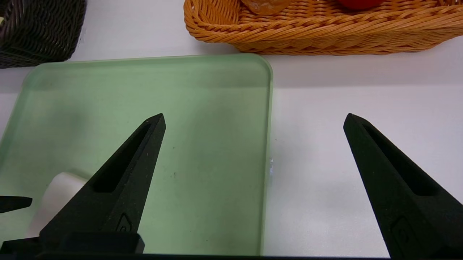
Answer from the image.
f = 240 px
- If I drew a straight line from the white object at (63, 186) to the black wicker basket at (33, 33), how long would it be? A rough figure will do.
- approx. 8in
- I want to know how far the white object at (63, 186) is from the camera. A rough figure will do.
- approx. 11in
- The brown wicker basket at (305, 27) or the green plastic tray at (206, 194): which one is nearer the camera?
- the brown wicker basket
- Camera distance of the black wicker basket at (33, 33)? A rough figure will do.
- approx. 12in
